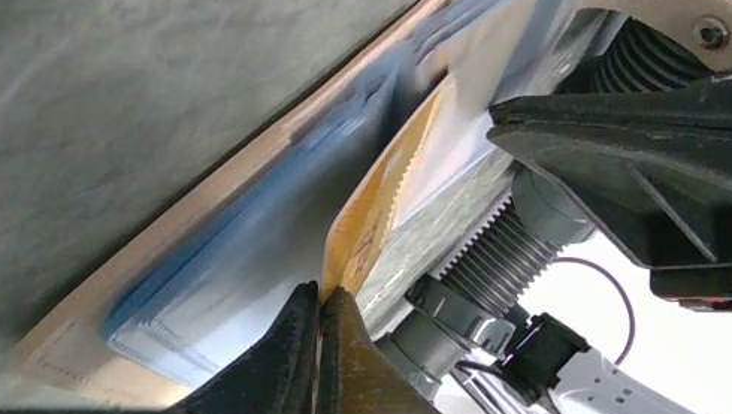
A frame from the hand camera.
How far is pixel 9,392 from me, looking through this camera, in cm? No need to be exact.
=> It's 11 centimetres away.
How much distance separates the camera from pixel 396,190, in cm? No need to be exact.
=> It's about 15 centimetres away.
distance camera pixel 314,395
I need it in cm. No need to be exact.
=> Depth: 9 centimetres.
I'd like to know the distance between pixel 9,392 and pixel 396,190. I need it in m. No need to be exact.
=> I'd say 0.09 metres.
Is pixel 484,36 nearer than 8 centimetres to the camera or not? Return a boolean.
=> false
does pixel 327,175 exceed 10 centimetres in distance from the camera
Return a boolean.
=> true
